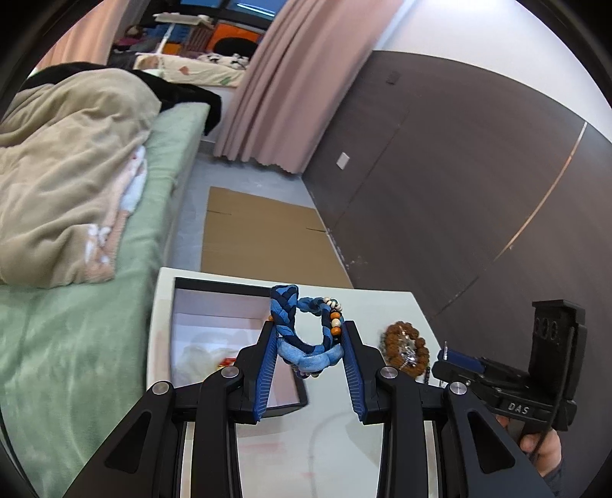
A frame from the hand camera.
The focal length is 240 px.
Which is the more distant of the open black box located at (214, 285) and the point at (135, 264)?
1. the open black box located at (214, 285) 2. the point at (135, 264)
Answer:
2. the point at (135, 264)
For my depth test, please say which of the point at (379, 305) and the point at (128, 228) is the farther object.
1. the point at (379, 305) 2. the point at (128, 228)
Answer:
1. the point at (379, 305)
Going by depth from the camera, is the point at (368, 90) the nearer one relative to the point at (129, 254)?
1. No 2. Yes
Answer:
1. No
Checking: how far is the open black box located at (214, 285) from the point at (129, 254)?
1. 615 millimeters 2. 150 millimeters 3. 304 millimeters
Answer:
2. 150 millimeters
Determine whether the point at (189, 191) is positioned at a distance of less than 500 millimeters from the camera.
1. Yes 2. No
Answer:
2. No
